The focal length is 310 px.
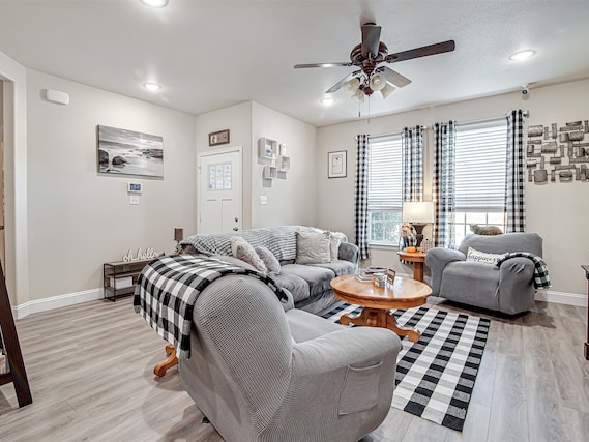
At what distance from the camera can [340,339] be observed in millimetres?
1337

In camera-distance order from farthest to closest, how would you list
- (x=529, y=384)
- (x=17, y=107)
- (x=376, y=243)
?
1. (x=376, y=243)
2. (x=17, y=107)
3. (x=529, y=384)

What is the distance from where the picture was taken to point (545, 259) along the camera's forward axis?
4.04 meters

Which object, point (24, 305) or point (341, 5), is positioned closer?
point (341, 5)

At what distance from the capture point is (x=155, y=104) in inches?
173

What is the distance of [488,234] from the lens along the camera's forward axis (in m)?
4.15

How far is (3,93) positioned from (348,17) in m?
3.55

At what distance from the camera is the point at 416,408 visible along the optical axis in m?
1.82

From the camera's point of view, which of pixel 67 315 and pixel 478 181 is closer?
pixel 67 315

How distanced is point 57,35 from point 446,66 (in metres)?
3.77

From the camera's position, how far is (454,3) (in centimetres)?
233

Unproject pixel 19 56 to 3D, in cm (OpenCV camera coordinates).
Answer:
(-276, -165, 296)

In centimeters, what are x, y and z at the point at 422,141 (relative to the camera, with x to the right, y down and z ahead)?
(194, -121, 475)

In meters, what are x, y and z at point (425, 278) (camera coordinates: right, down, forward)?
(2.00, 0.89, 4.78)

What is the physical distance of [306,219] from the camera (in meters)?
5.61

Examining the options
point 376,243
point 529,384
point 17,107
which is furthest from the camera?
point 376,243

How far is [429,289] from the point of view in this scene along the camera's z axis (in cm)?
272

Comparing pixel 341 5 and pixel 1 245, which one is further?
pixel 1 245

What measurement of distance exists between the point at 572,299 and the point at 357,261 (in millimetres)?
2578

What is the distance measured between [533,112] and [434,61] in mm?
1846

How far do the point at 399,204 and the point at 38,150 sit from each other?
4.90 metres

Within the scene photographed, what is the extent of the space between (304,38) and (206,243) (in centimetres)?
205

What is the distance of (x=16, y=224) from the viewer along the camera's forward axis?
10.2ft
